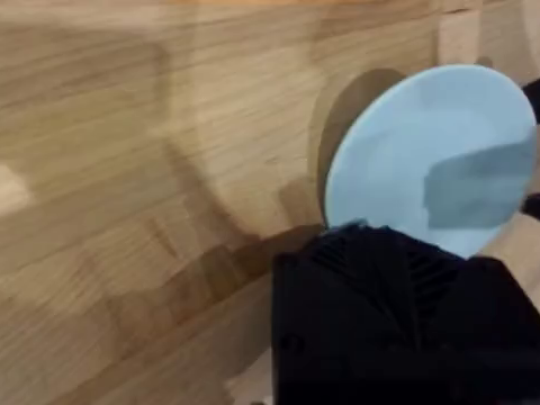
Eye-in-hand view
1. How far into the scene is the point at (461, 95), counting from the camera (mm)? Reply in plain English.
Estimated at 183 mm.
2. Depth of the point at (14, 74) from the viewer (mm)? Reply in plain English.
I'd say 117 mm.
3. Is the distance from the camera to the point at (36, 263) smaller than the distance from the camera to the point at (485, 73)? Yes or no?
Yes
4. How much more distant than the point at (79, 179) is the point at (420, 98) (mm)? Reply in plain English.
By about 49 mm.
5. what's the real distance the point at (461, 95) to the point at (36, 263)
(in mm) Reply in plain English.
Straight line: 180 mm.
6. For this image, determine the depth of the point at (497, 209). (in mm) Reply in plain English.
205 mm or so.
